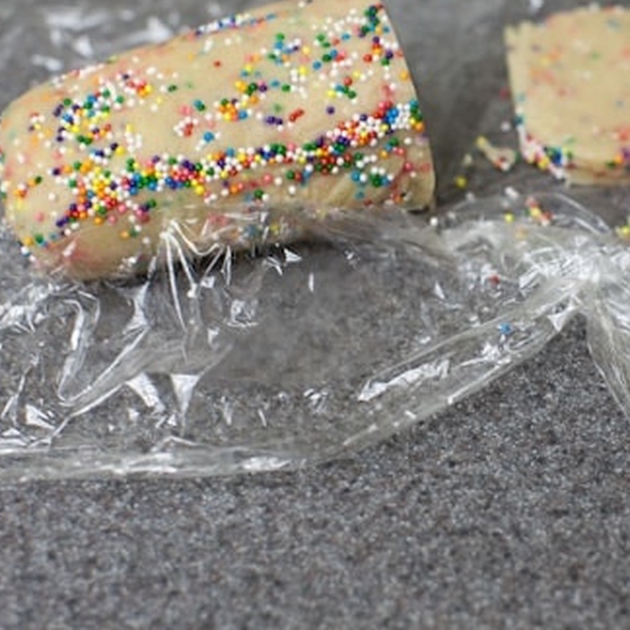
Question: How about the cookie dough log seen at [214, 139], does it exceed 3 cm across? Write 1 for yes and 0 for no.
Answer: 1

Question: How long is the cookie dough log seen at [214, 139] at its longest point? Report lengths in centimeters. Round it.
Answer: 10 cm end to end.

